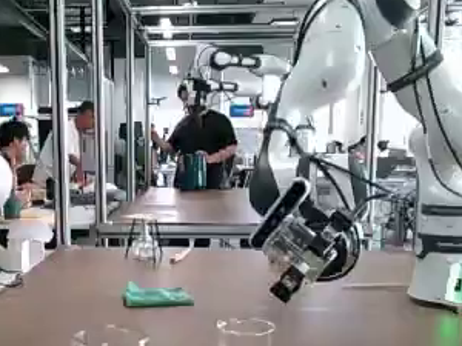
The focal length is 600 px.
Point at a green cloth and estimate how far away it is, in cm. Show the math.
Pixel: (136, 297)
Opposite edges: (123, 294), (188, 294)
Span in the image = 188 − 123 = 65 px
True span ≈ 14.3 cm
Depth = focal length × true span / span in the image = 600 × 14.3 / 65 = 132.0 cm
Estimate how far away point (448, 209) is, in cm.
121.1
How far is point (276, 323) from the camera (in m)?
1.12
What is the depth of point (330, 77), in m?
1.05
